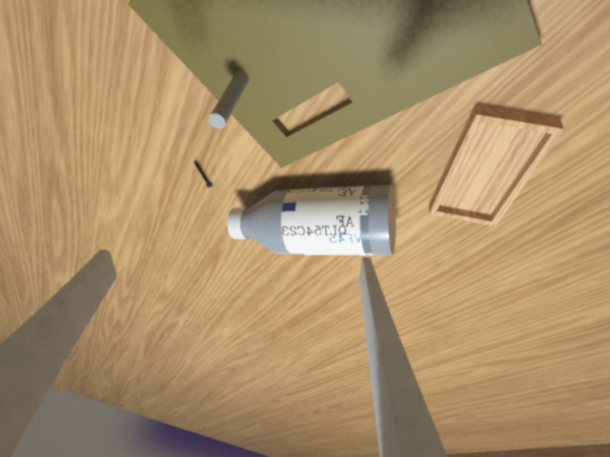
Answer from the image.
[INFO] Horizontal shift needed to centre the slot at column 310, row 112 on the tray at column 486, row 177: 14.0 centimetres
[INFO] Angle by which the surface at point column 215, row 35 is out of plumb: 90 deg
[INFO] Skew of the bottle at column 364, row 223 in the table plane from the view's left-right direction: 15 deg
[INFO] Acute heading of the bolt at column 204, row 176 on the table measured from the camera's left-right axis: 74 deg
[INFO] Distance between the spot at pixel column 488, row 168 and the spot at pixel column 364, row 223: 10.1 centimetres
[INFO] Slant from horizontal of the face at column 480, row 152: 0 deg
